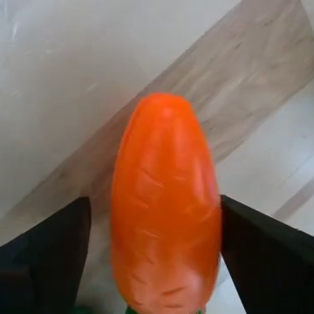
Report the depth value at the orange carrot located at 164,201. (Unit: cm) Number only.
8
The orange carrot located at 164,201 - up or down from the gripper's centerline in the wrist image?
up
